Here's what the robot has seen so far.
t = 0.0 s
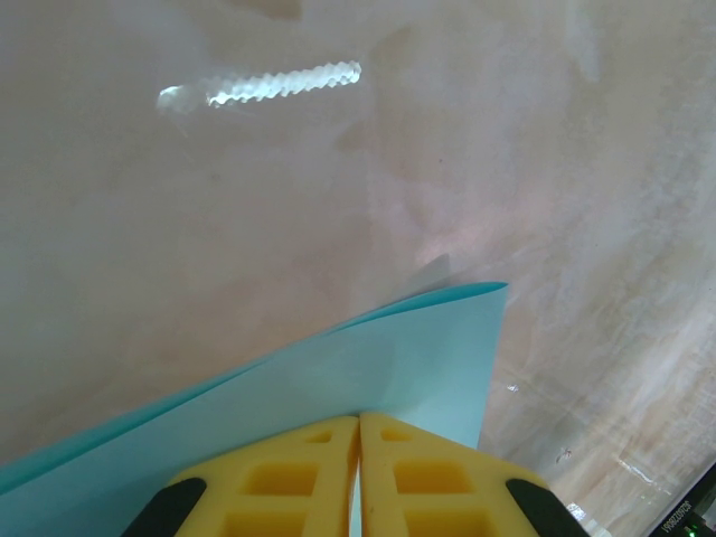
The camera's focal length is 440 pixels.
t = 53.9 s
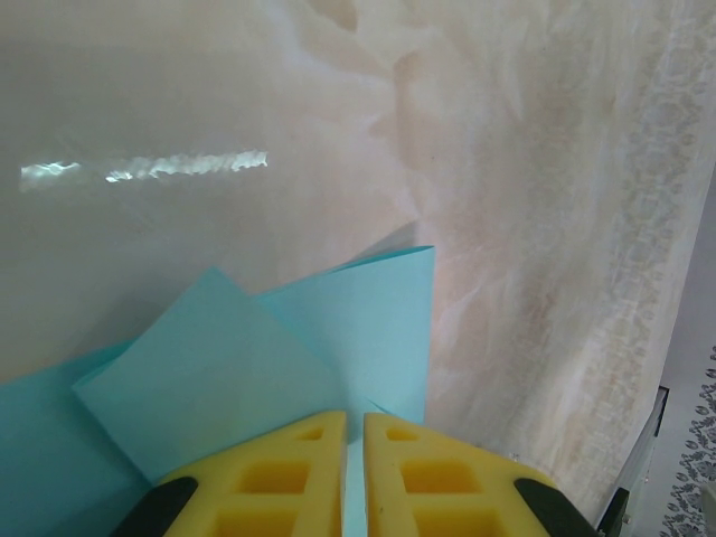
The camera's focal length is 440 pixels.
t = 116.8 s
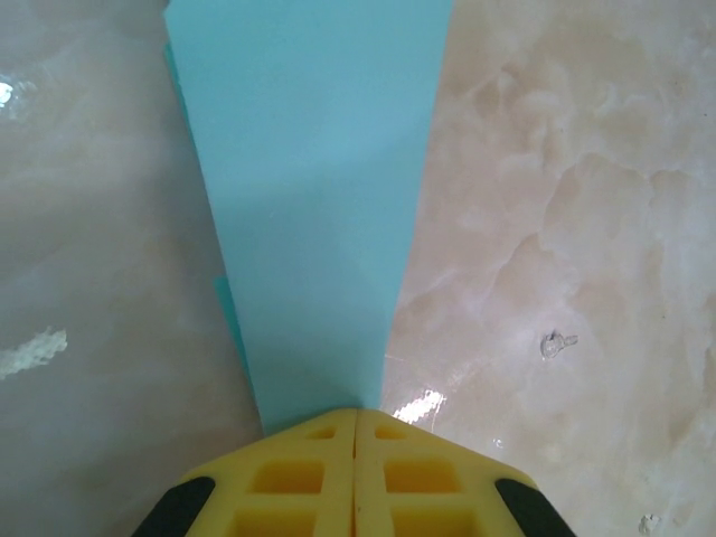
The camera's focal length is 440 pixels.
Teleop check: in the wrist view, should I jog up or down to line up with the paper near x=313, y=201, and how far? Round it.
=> Up 5 centimetres
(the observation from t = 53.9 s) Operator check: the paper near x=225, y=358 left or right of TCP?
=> Left
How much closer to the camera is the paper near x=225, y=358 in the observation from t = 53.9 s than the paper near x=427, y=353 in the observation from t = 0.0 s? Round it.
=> 2 centimetres
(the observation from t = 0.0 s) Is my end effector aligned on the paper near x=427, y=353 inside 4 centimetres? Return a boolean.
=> True
